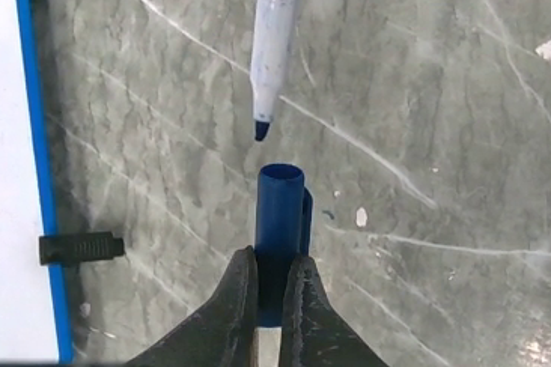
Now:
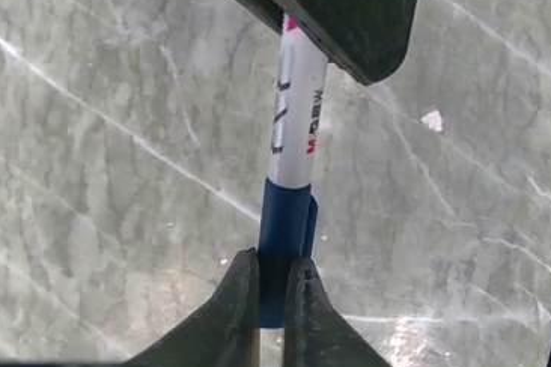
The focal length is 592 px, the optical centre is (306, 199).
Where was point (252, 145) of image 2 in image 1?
[365, 82]
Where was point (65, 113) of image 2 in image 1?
[197, 60]
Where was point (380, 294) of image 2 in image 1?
[492, 226]
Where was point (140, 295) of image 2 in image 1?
hidden
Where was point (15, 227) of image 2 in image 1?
[155, 163]
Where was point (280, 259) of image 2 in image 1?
on the gripper
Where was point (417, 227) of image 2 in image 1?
[532, 159]
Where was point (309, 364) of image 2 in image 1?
on the gripper
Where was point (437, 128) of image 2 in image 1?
out of view
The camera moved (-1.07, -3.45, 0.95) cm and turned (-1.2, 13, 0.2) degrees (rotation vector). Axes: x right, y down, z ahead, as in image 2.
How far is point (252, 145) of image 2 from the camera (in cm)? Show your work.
In image 1: (365, 82)
Lens distortion: small
Without the rotation = (365, 82) rotated by (1.2, -13, -0.2) degrees = (230, 69)
Shift in y = 69 - 145 = -76 px
Pixels from centre = 69 - 199 = -130 px
Depth = (focal length * move down - pixels from centre * move ahead) / shift = (592 * (-3.45) - (-130) * 0.95) / (-76) = (-2042.4 - (-123.5)) / (-76) = -1918.9 / (-76) = 25.2 cm
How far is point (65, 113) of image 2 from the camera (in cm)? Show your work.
In image 1: (197, 60)
Lens distortion: small
Without the rotation = (197, 60) rotated by (1.2, -13, -0.2) degrees = (48, 37)
Shift in y = 37 - 113 = -76 px
Pixels from centre = 37 - 199 = -162 px
Depth = (focal length * move down - pixels from centre * move ahead) / shift = (592 * (-3.45) - (-162) * 0.95) / (-76) = (-2042.4 - (-153.9)) / (-76) = -1888.5 / (-76) = 24.8 cm
